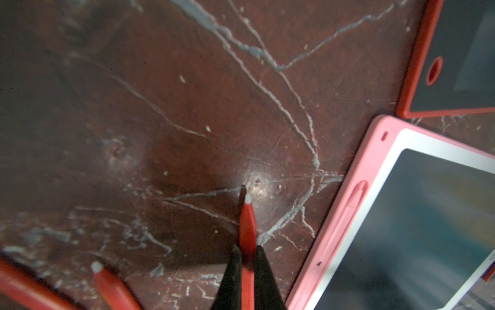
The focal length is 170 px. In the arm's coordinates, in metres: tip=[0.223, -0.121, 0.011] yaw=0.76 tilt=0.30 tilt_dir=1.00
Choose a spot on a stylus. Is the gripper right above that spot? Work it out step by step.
Stylus: at (247, 222)
Going straight down, the gripper lands at: (247, 252)
Offset right in the image ≈ -0.001 m
Offset up in the image ≈ 0.023 m
Image right, in the arm's axes = (cos(yaw), sin(yaw)) = (cos(0.76), sin(0.76)) = (0.725, 0.689)
Image up, in the arm's axes = (-sin(yaw), cos(yaw)) = (-0.689, 0.725)
Move = offset right × image right + offset up × image up = -0.001 × (0.725, 0.689) + 0.023 × (-0.689, 0.725) = (-0.017, 0.016) m
Goal = tip + move = (0.223, -0.121) + (-0.017, 0.016) = (0.206, -0.105) m
Distance to move = √((-0.017)² + 0.016²) = 0.023 m
Lined up (within 0.02 m)? 0.023 ≥ 0.02, so no
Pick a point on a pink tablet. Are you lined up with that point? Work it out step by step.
Pink tablet: at (369, 166)
Going straight down, the gripper lands at: (247, 252)
Offset right in the image ≈ 0.066 m
Offset up in the image ≈ 0.042 m
Image right, in the arm's axes = (cos(yaw), sin(yaw)) = (cos(0.76), sin(0.76)) = (0.725, 0.689)
Image up, in the arm's axes = (-sin(yaw), cos(yaw)) = (-0.689, 0.725)
Move = offset right × image right + offset up × image up = 0.066 × (0.725, 0.689) + 0.042 × (-0.689, 0.725) = (0.019, 0.076) m
Goal = tip + move = (0.223, -0.121) + (0.019, 0.076) = (0.242, -0.045) m
Distance to move = √(0.019² + 0.076²) = 0.078 m
Lined up (within 0.02 m)? 0.078 ≥ 0.02, so no
